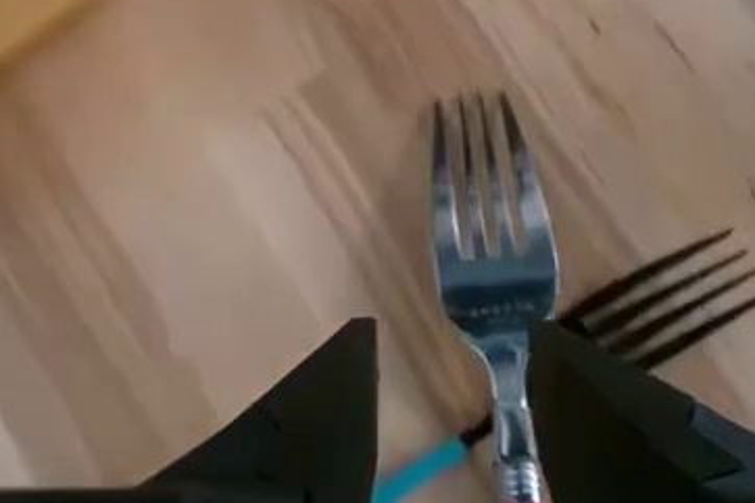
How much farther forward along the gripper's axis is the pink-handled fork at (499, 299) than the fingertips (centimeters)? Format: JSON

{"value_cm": 5.0}

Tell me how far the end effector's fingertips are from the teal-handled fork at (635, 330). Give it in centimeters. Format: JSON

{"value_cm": 7.2}

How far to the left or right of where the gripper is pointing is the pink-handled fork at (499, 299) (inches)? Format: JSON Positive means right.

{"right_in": 0.5}

